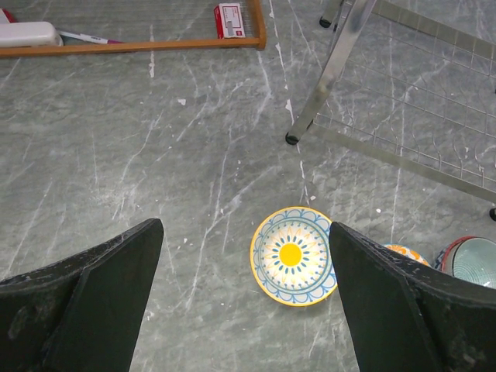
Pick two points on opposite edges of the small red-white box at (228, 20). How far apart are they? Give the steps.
Physical size ≈ 4.4 cm
Edges: (216, 22), (241, 19)
Size in the image = sqrt((241 - 216)^2 + (22 - 19)^2) = 25 px
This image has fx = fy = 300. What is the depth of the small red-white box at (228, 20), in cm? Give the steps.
Depth = focal length * physical size / size in the image = 300 * 4.4 / 25 = 52.8 cm
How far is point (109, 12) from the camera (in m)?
0.513
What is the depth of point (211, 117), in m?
0.491
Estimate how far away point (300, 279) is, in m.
0.416
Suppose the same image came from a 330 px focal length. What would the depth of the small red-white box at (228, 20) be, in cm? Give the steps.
Depth = focal length * physical size / size in the image = 330 * 4.4 / 25 = 58.1 cm
